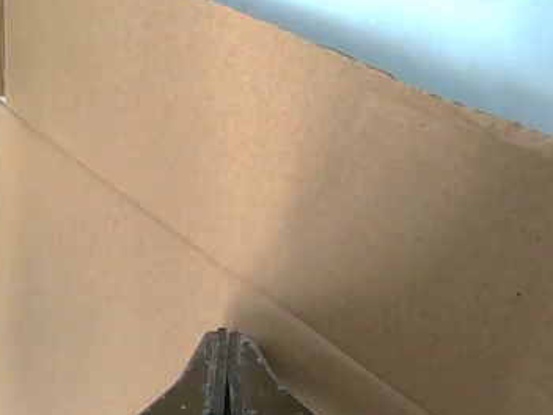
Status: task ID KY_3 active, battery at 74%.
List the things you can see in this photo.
Brown cardboard with a crease, a pale blue surface beyond its edge, and the dark tips of a gripper.

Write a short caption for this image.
Gripper close to creased brown cardboard

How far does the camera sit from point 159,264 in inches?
6.6 inches.

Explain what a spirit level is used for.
A spirit level is used to check whether a surface is perfectly horizontal or vertical.

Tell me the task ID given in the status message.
KY_3

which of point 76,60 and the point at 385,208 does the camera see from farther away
The more distant is point 76,60.

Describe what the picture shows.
A dark gripper points at plain brown cardboard with a fold running diagonally across it, partly in shadow, with a pale blue area in the top right corner.

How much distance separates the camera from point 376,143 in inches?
I'd say 4.6 inches.

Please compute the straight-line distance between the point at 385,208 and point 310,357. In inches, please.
They're about 1.6 inches apart.

